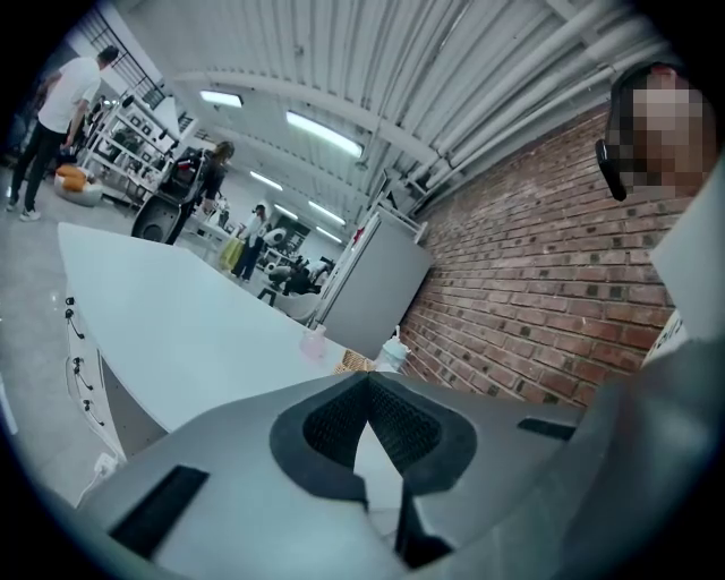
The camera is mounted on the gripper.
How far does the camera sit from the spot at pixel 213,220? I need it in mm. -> The camera is 1585 mm from the spot at pixel 213,220.
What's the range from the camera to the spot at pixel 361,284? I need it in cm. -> That's 114.1 cm.
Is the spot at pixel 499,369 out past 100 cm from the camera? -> nope
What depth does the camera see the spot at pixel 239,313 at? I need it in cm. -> Around 46.4 cm.
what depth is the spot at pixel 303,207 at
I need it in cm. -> I'd say 413.8 cm.
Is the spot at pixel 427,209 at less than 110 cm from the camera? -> nope
